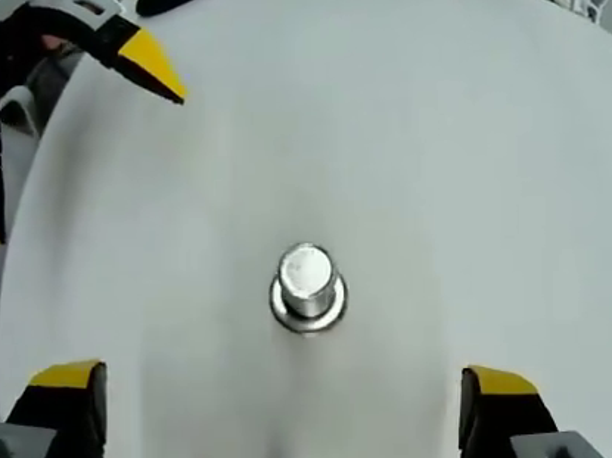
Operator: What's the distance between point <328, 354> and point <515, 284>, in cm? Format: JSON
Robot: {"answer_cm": 11.7}
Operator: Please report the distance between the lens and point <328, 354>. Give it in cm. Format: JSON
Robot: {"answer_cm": 14.5}
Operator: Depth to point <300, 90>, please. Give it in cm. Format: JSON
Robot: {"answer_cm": 20.7}
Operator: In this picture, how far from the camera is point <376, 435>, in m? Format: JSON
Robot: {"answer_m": 0.129}
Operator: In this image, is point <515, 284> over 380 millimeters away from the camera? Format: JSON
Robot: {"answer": false}
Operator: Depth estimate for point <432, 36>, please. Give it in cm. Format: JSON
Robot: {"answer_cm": 23.4}
